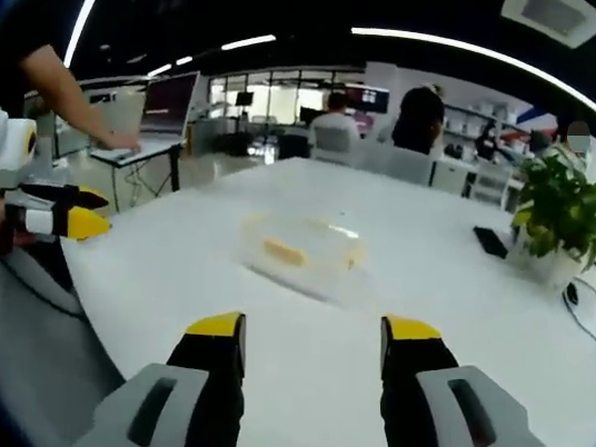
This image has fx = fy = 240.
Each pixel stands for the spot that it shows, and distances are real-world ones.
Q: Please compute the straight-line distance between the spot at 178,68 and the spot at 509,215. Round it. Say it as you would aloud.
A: seven hundred centimetres
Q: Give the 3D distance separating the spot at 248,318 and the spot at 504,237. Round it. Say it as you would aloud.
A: seventy-seven centimetres
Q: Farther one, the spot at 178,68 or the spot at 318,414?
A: the spot at 178,68
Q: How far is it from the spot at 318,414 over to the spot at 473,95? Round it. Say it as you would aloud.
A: six hundred twenty-one centimetres
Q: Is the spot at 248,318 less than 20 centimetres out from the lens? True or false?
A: false
